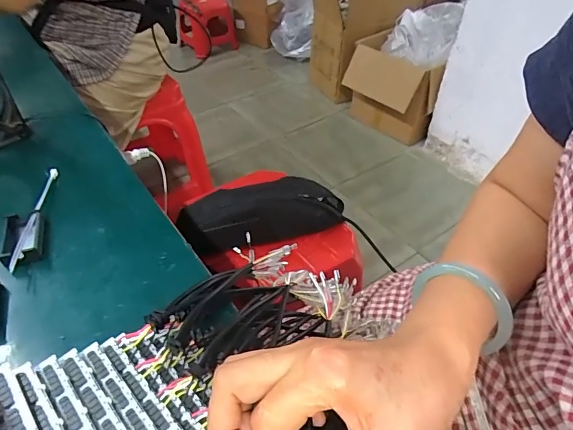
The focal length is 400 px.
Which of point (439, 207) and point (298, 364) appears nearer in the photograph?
point (298, 364)

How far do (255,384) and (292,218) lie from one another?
44.4cm

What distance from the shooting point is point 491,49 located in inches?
51.84

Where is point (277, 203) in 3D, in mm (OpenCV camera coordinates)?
(-14, -18, 630)

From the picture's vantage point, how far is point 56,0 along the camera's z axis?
0.840 m

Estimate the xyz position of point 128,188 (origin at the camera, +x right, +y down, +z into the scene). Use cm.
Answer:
(-16.2, -2.7, 40.5)

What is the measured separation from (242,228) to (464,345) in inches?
17.21

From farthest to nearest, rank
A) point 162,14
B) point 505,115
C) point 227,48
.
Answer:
point 227,48, point 505,115, point 162,14

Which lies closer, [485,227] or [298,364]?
[298,364]

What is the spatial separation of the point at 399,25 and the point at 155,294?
5.437 ft

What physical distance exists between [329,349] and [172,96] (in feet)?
3.530

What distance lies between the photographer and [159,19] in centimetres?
96.7

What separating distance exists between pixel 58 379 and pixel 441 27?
1.814m

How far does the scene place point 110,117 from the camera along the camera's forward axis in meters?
0.995

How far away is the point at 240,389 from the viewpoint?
0.204 meters

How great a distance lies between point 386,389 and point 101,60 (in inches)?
36.63

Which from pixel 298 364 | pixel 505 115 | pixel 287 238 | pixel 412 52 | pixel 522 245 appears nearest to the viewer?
pixel 298 364

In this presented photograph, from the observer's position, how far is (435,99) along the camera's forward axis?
1.545 m

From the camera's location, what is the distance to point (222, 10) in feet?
7.747

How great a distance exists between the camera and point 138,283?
0.331 metres

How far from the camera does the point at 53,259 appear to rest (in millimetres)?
345

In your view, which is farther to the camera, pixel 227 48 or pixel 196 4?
pixel 227 48

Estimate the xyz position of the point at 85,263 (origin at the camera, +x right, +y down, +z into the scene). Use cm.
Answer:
(-17.3, 4.2, 34.0)
